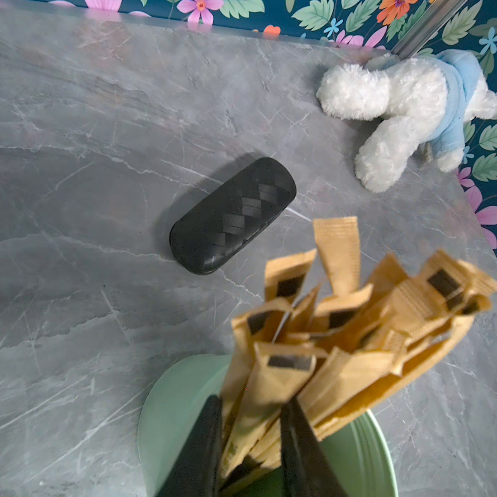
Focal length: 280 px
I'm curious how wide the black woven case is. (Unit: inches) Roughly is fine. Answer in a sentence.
The breadth of the black woven case is about 2in.
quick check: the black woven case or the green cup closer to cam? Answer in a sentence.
For the black woven case versus the green cup, closer to the camera is the green cup.
